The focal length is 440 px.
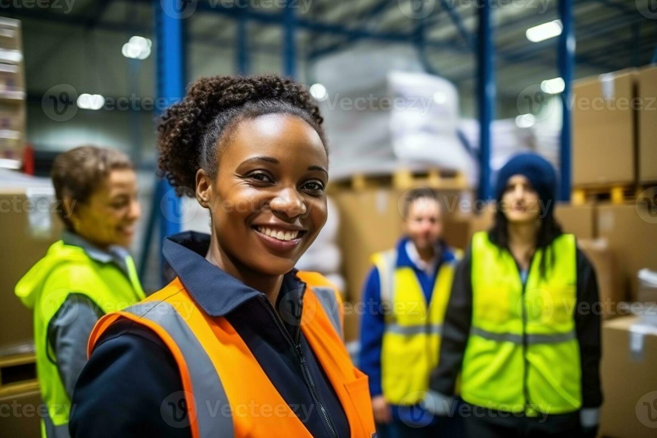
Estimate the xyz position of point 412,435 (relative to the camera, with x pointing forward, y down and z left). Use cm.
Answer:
(279, 138, -54)

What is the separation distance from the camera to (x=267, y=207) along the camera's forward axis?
107 centimetres

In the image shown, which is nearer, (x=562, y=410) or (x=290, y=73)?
(x=562, y=410)

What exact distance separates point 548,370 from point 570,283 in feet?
1.40

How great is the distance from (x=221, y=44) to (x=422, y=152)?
8297 mm

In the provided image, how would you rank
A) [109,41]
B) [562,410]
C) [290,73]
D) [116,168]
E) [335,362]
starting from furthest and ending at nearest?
1. [109,41]
2. [290,73]
3. [562,410]
4. [116,168]
5. [335,362]

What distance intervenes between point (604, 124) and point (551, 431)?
153cm

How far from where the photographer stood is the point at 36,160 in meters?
1.96

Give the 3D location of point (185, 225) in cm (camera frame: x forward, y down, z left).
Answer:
(298, 4, 97)

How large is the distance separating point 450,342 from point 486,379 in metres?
0.25

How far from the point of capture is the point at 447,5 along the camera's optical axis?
233 inches

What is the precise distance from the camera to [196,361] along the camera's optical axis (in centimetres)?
91

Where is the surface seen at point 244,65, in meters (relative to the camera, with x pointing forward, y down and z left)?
(7.23, -2.53, 1.38)

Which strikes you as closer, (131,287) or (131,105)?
(131,287)

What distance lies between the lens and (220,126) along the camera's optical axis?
1.17m

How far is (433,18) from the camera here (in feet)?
26.2

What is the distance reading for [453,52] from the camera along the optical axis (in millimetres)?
9711

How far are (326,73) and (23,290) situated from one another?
3.69m

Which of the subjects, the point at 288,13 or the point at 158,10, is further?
the point at 288,13

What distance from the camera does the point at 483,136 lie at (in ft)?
14.4

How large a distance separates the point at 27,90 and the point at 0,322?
6.03 metres

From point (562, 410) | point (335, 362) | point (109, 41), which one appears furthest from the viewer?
point (109, 41)

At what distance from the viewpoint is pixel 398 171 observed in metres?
3.99
